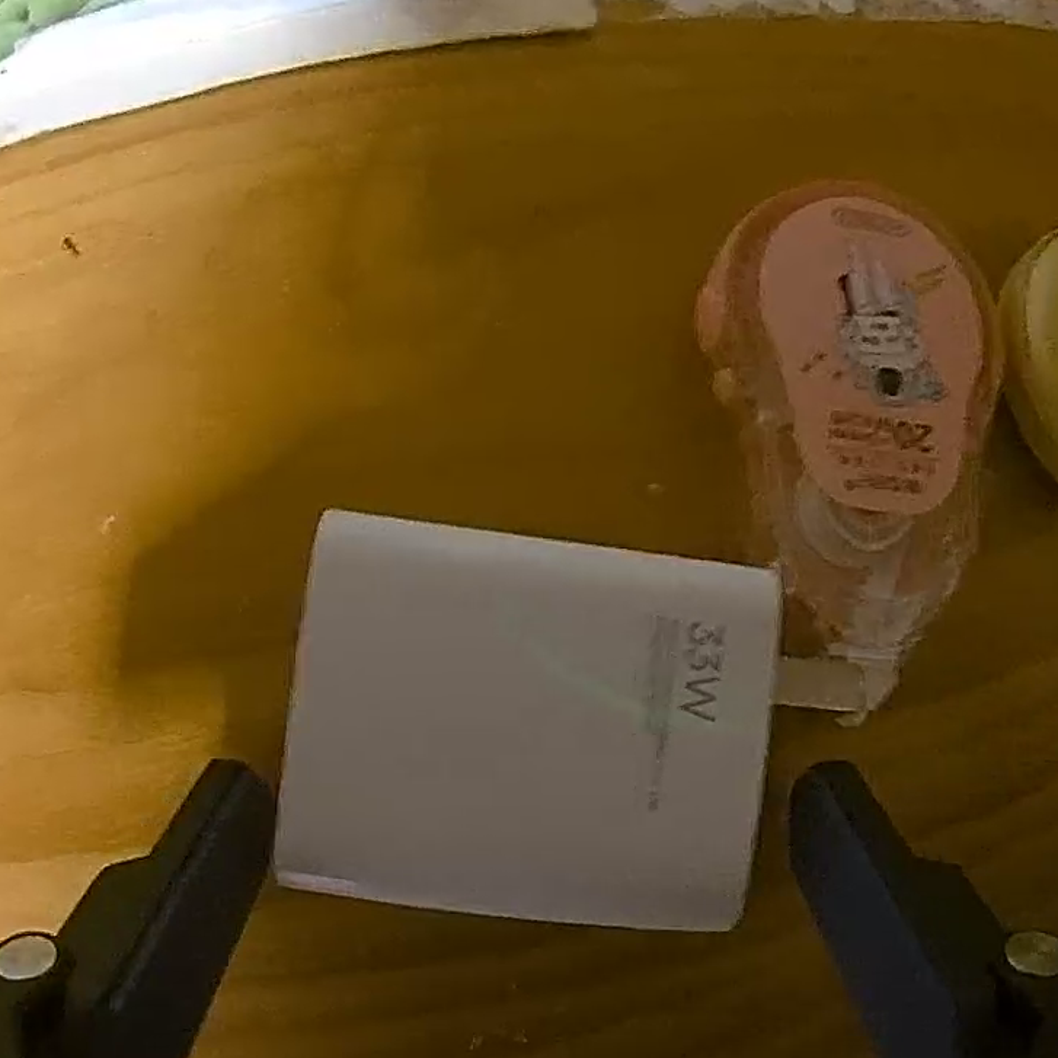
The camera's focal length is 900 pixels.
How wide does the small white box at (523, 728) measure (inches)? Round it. About 2 in
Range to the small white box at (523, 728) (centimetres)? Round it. About 10 cm
